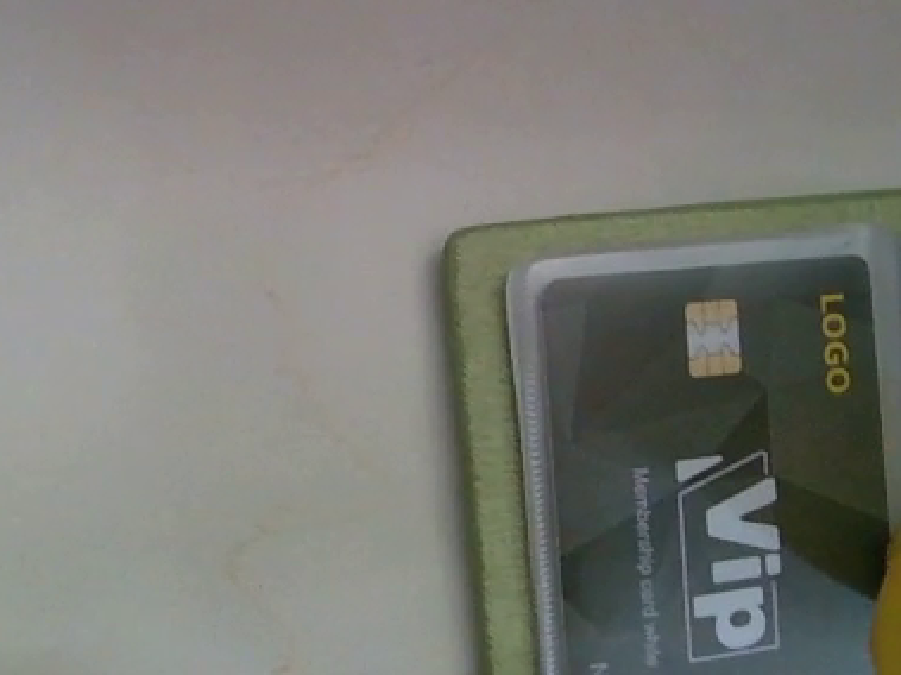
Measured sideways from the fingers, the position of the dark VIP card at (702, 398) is 45 mm to the right.
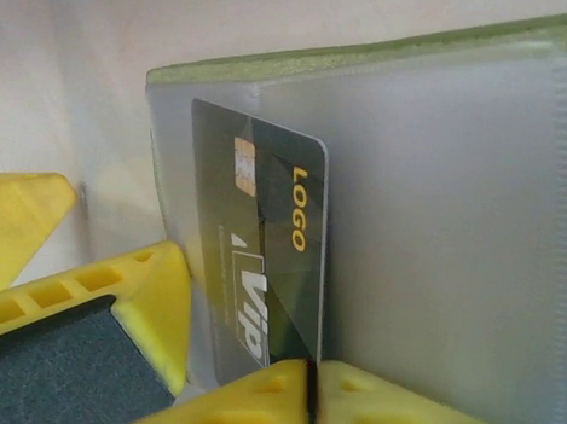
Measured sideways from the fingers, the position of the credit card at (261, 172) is 11 mm to the left.
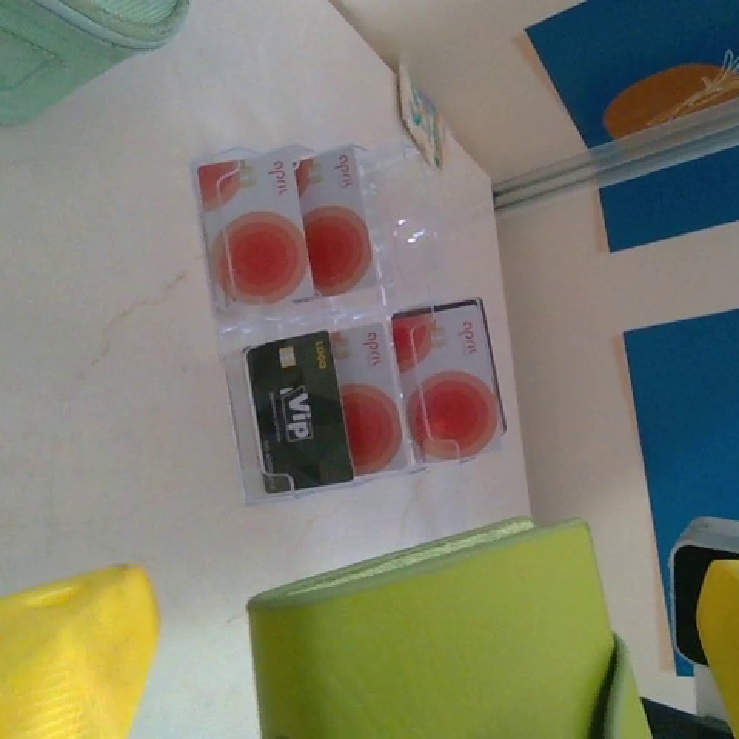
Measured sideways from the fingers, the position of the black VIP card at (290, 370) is 75 mm to the left.
